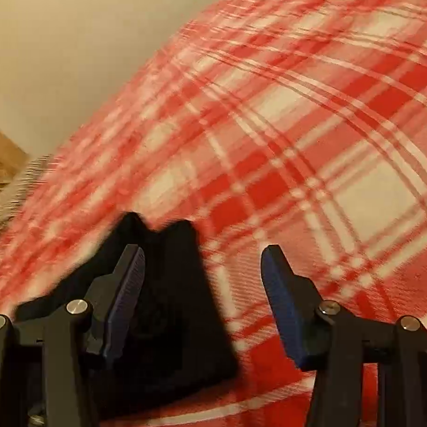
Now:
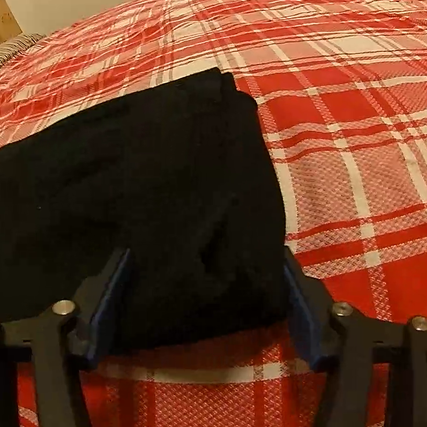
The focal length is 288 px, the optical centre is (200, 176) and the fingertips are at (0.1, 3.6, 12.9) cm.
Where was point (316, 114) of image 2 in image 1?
[240, 211]
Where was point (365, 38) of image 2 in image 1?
[284, 89]
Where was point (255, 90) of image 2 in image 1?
[200, 202]
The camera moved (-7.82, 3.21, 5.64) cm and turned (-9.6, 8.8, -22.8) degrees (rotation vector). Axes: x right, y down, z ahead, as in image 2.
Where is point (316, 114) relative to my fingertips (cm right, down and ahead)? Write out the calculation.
In image 1: (240, 211)
Lens distortion: large, but it has little effect on this depth
Without the rotation = (240, 211) rotated by (9.6, -8.8, 22.8) degrees = (189, 168)
Shift in x = 189 - 316 = -127 px
Pixels from centre = 189 - 200 = -11 px
Depth = (focal length * move right - pixels from centre * move ahead) / shift = (288 * (-7.82) - (-11) * 5.64) / (-127) = (-2252.16 - (-62.04)) / (-127) = -2190.12 / (-127) = 17.2 cm
Right of the camera ~ 7.5 cm
Down from the camera ~ -4.0 cm
Offset = (right, down, depth) - fingertips = (7.5, -4.0, 17.2) - (0.1, 3.6, 12.9) = (7.4, -7.6, 4.3) cm
Is that point where the fingertips would close? no
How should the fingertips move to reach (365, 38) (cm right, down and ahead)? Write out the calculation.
In image 1: (284, 89)
Lens distortion: too large to triangulate
Depth by eye ~ 22.7 cm
Right of the camera ~ 16.4 cm
Down from the camera ~ -13.7 cm
Offset = (right, down, depth) - fingertips = (16.4, -13.7, 22.7) - (0.1, 3.6, 12.9) = (16.3, -17.3, 9.8) cm
Is that point where the fingertips would close? no
